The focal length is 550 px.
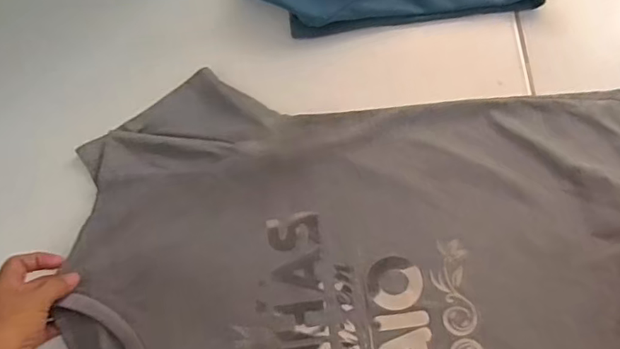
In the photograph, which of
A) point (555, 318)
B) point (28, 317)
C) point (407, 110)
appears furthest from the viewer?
point (407, 110)

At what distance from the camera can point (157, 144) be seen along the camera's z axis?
0.56m

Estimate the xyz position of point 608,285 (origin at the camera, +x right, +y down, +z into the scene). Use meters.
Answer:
(0.280, 0.102, 0.503)

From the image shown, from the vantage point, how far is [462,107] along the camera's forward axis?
1.795ft

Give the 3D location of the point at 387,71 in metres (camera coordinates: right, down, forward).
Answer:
(0.087, -0.114, 0.586)

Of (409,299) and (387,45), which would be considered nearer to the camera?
(409,299)

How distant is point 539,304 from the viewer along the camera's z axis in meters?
0.51

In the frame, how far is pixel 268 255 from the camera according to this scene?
0.54m

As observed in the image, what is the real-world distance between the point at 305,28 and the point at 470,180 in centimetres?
24.2

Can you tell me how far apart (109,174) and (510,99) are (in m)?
0.41

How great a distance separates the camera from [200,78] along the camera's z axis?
57.4 cm

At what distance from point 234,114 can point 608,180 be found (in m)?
0.38

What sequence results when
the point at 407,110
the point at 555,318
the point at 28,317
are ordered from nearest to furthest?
the point at 28,317 < the point at 555,318 < the point at 407,110

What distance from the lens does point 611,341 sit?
0.49 m

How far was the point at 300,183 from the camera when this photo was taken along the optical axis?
54.8cm

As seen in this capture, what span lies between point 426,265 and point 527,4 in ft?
1.00

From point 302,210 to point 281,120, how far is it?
0.309 ft

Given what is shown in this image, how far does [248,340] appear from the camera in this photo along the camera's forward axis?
518 mm

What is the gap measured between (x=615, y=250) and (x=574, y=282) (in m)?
0.05

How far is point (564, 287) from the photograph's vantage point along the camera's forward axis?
1.665ft

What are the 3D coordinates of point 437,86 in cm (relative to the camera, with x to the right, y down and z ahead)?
(13.9, -9.6, 57.5)

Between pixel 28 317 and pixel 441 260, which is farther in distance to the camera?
pixel 441 260

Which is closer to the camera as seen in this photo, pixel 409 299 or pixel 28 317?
pixel 28 317
